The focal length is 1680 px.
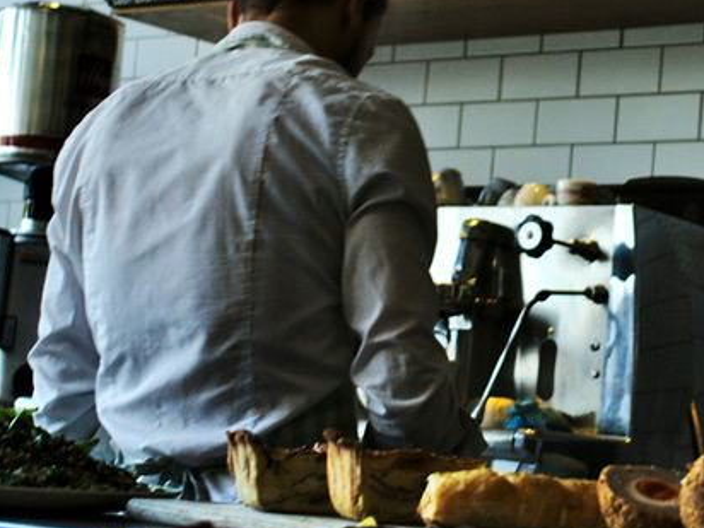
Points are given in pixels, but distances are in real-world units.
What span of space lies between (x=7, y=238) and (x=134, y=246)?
88.3 inches

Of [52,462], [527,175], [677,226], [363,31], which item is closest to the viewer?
[52,462]

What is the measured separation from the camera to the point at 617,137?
12.8 ft

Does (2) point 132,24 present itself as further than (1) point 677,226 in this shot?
Yes

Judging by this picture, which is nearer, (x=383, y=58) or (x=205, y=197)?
(x=205, y=197)

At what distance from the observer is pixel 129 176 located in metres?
2.26

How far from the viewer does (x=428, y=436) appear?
6.68 ft

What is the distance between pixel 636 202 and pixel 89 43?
1.71 meters

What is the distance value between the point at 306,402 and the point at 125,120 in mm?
472

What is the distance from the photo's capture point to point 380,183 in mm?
2073

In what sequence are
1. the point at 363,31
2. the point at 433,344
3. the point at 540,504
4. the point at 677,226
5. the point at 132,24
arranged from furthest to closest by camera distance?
1. the point at 132,24
2. the point at 677,226
3. the point at 363,31
4. the point at 433,344
5. the point at 540,504

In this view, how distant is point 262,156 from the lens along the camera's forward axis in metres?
2.14

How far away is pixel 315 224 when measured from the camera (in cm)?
212

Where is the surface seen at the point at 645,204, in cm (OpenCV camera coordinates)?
(63, -13, 359)

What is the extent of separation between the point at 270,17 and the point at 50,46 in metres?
2.22

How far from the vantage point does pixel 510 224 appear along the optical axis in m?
3.42

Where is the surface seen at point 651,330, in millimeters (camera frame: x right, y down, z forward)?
(588, 132, 3281)

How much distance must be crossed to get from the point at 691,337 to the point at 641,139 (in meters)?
0.63

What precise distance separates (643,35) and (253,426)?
2.08 m

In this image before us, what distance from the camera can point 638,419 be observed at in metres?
3.23

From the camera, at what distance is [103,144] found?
2.31 metres

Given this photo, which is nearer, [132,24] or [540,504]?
[540,504]

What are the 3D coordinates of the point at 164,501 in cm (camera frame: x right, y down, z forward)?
(-18, 23, 166)
